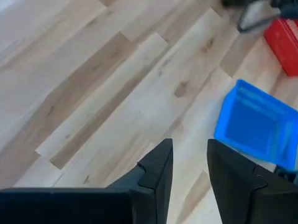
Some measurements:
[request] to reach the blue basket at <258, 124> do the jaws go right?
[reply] Yep
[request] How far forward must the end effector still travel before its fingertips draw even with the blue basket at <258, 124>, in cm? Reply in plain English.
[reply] Close to 28.6 centimetres.
